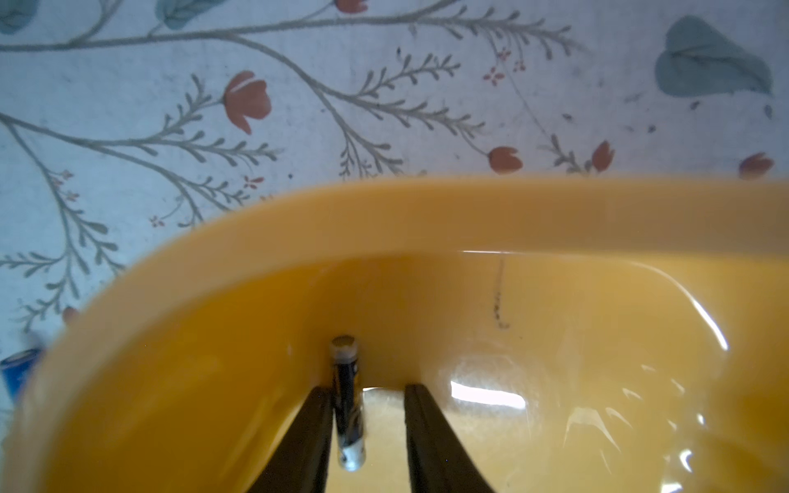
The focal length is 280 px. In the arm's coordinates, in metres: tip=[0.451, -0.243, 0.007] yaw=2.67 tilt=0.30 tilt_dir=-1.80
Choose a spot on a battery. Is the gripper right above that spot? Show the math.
Battery: at (349, 413)
Spot straight below the gripper: (376, 400)
Offset right in the image ~ -0.007 m
Offset up in the image ~ 0.001 m
Image right, in the arm's axes = (cos(yaw), sin(yaw)) = (cos(2.67), sin(2.67)) = (-0.891, 0.454)
Image up, in the arm's axes = (-sin(yaw), cos(yaw)) = (-0.454, -0.891)
Move = offset right * image right + offset up * image up = -0.007 * (-0.891, 0.454) + 0.001 * (-0.454, -0.891) = (0.006, -0.004) m
Goal = tip + move = (0.451, -0.243) + (0.006, -0.004) = (0.457, -0.247) m
Length of the move = sqrt(0.006**2 + (-0.004)**2) = 0.007 m
Lined up (within 0.02 m)? 0.007 < 0.02, so yes
